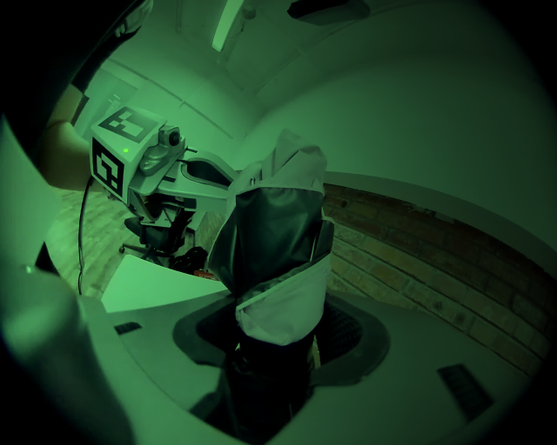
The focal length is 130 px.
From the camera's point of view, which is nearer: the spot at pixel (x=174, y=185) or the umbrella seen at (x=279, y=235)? The umbrella seen at (x=279, y=235).
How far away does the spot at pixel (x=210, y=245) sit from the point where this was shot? 1382 mm.
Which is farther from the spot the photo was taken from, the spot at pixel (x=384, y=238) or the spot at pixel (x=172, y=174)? The spot at pixel (x=384, y=238).
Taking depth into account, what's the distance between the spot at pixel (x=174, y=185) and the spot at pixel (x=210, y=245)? 1461 mm.
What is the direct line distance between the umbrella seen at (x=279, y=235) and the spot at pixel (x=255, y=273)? 26 mm.
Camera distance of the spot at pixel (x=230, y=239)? 83 mm.
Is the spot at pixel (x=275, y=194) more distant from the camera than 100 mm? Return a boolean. False
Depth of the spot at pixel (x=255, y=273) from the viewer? 73 mm.
